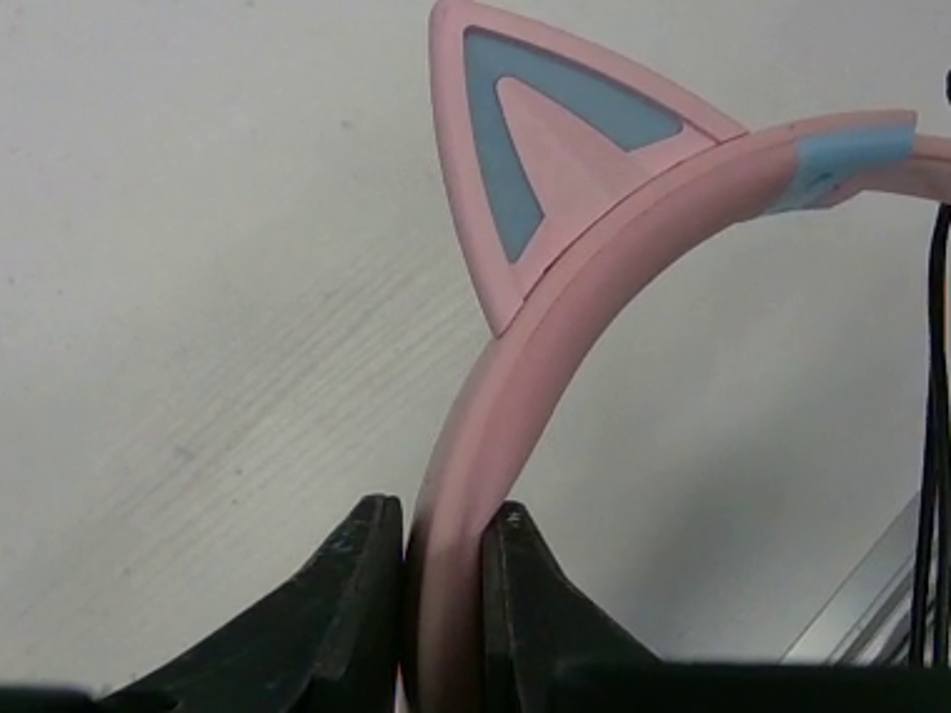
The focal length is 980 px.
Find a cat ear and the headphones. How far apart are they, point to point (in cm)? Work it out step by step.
Cat ear: at (554, 126), depth ≈ 14.5 cm
Headphones: at (591, 173), depth ≈ 14.4 cm
Difference in the image plane ≈ 0.9 cm
Depth difference = 14.5 − 14.4 = 0.1 cm
Total distance = √(difference in the image plane² + depth difference²) = √(0.9² + 0.1²) = 0.9 cm
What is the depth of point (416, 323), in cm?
37.3
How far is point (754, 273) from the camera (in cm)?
40.9
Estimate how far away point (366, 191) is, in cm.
38.2
